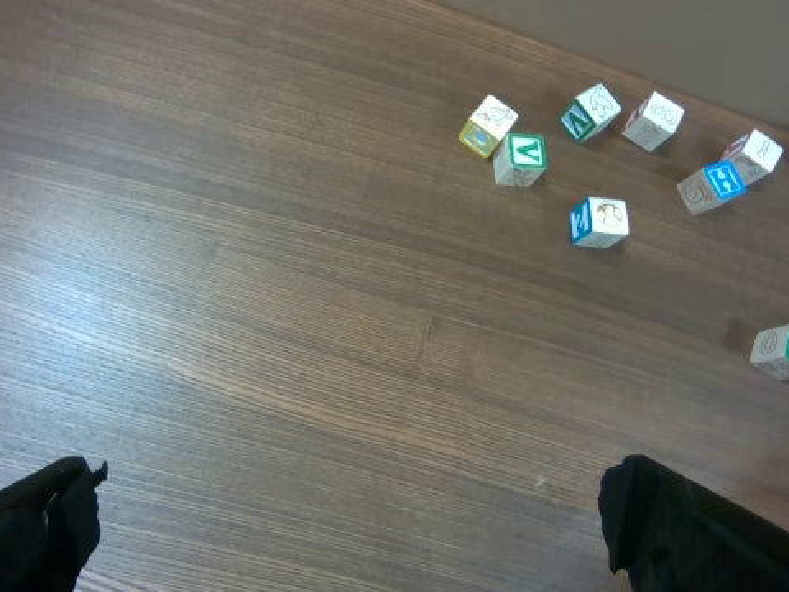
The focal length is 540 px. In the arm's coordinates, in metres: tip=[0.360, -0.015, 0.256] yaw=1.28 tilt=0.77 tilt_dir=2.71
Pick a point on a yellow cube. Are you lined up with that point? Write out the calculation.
Yellow cube: at (493, 117)
Going straight down, the gripper lands at: (297, 471)
Gap right in the picture ≈ 0.142 m
Gap up in the picture ≈ 0.268 m
Picture right, in the arm's axes = (cos(yaw), sin(yaw)) = (cos(1.28), sin(1.28)) = (0.287, 0.958)
Picture up, in the arm's axes = (-sin(yaw), cos(yaw)) = (-0.958, 0.287)
Move = gap right × picture right + gap up × picture up = 0.142 × (0.287, 0.958) + 0.268 × (-0.958, 0.287) = (-0.216, 0.213) m
Target = tip + move = (0.360, -0.015) + (-0.216, 0.213) = (0.144, 0.198) m
Distance to move = √((-0.216)² + 0.213²) = 0.303 m
Lined up (within 0.02 m)? 0.303 ≥ 0.02, so no
